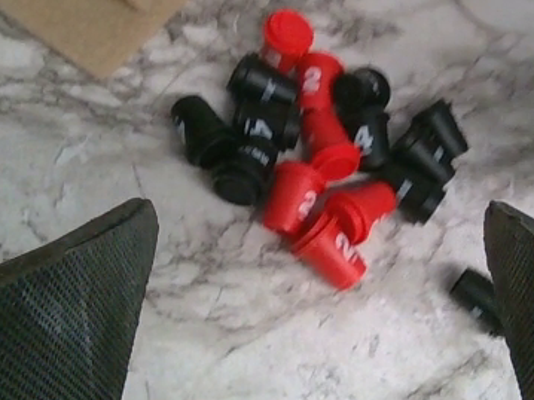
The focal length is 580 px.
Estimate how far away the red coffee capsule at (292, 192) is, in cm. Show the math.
Physical size ≈ 4.6 cm
Edge pixels: (274, 231), (307, 164)
Size in the image = √((307 − 274)² + (231 − 164)²) = 75 px
Distance from the camera = focal length × physical size ÷ size in the image = 580 × 4.6 ÷ 75 = 35.6 cm
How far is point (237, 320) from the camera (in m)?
0.341
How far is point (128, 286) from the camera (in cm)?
13.2
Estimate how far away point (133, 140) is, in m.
0.372
